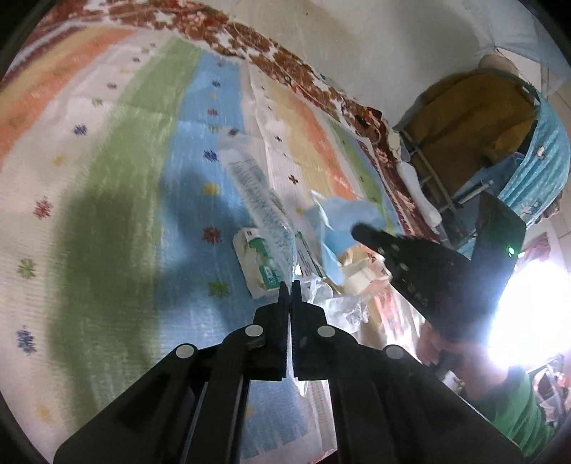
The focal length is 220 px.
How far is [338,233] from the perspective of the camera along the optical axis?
21.1cm

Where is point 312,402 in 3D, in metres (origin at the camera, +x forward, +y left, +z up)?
(0.188, -0.026, -0.181)

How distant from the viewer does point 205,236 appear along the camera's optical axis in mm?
214

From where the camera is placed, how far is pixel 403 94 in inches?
39.03

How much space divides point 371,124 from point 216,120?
0.977 meters

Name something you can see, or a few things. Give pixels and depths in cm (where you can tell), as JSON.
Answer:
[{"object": "brown cloth", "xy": [482, 125]}, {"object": "clear printed plastic wrapper", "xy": [260, 207]}, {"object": "mask", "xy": [343, 217], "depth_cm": 20.7}]

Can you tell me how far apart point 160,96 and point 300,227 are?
0.314m

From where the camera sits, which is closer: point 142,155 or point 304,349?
point 304,349

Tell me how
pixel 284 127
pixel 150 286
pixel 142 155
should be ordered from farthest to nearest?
pixel 284 127, pixel 142 155, pixel 150 286

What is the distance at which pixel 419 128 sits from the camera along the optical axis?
3.529 ft

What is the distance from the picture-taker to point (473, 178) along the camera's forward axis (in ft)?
2.695

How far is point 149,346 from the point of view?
13.0 cm

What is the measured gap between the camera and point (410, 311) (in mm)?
449

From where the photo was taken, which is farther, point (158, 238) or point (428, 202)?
point (428, 202)

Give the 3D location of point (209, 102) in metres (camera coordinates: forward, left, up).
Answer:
(0.322, 0.143, 0.240)

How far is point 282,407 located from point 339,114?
3.367 ft

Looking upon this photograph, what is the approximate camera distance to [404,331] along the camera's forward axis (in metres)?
0.394
